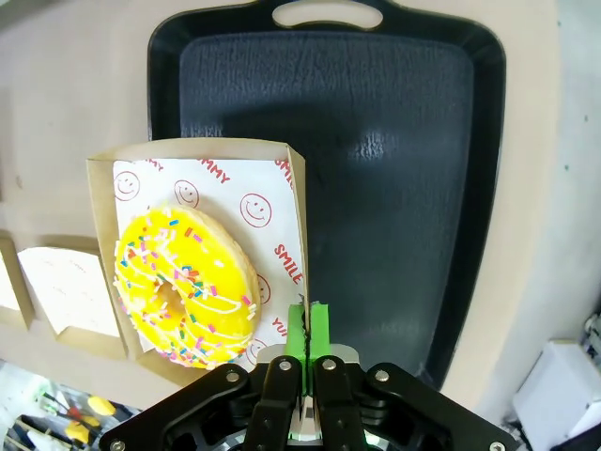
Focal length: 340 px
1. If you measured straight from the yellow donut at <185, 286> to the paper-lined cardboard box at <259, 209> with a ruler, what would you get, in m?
0.050
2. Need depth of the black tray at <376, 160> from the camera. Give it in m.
0.273
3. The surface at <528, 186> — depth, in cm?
27.6
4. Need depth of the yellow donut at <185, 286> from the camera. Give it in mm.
150
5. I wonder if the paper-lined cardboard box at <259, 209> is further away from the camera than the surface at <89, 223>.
no
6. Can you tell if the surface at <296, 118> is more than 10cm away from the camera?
yes
